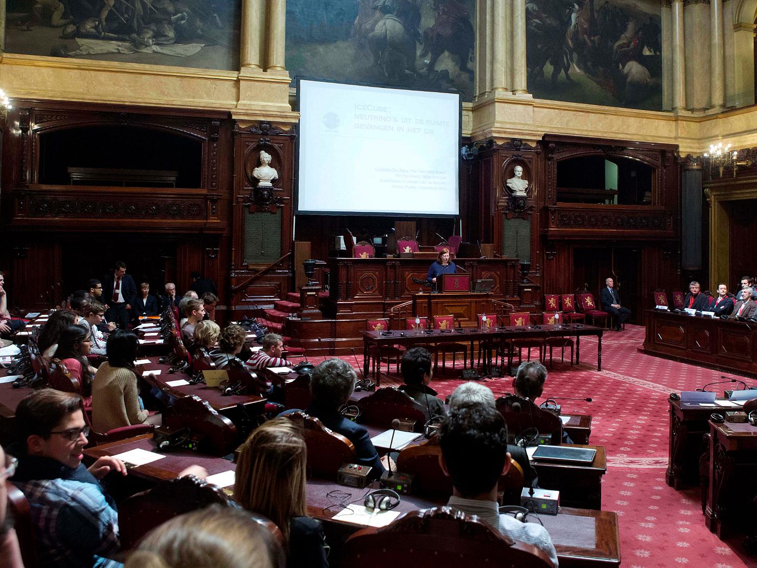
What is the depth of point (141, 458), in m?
3.184
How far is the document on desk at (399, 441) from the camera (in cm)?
362.5
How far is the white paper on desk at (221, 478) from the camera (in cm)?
290.2
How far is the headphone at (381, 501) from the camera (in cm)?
274.0
